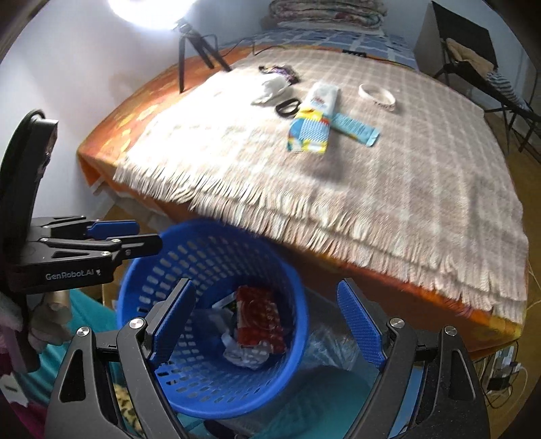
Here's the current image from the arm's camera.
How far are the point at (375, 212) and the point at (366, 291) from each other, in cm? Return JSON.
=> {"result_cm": 8}
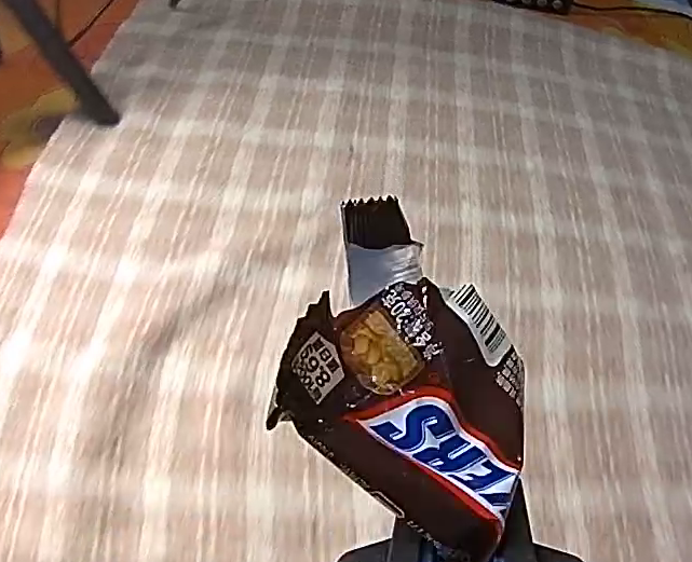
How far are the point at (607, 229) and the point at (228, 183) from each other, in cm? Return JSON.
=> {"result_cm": 20}
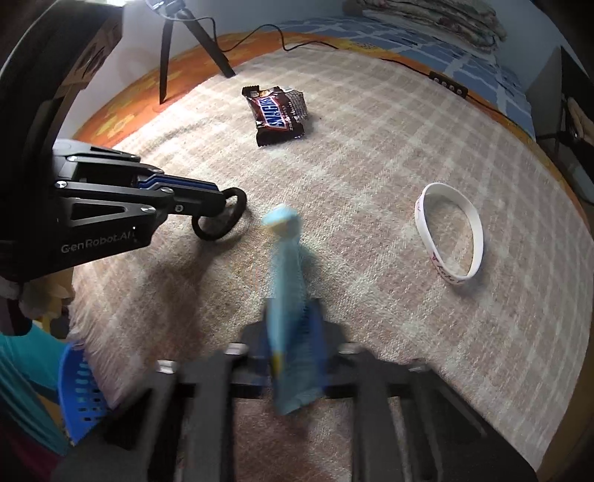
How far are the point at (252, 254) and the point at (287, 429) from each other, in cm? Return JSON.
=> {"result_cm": 11}
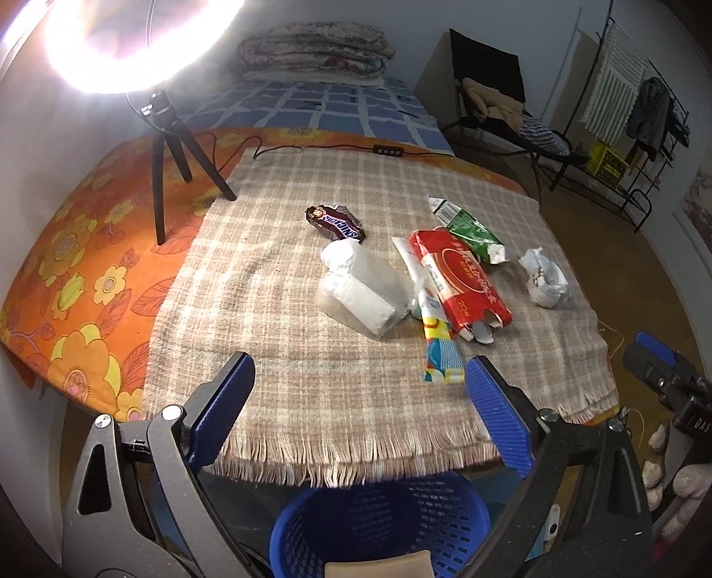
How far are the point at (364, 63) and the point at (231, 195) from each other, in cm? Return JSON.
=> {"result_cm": 109}
